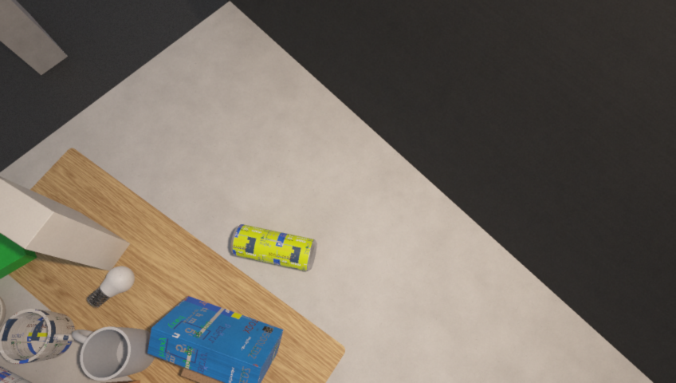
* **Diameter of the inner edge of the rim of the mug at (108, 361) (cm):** 6.4 cm
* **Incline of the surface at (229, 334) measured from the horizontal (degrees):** 57 degrees
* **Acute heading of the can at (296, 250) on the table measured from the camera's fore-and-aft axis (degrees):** 74 degrees
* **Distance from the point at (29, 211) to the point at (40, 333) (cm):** 26.5 cm
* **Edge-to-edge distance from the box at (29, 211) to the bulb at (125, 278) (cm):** 1.2 cm
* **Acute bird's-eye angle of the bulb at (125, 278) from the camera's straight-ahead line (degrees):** 51 degrees
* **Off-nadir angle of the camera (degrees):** 18 degrees
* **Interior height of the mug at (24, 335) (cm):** 5.8 cm
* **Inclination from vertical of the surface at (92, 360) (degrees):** 0 degrees
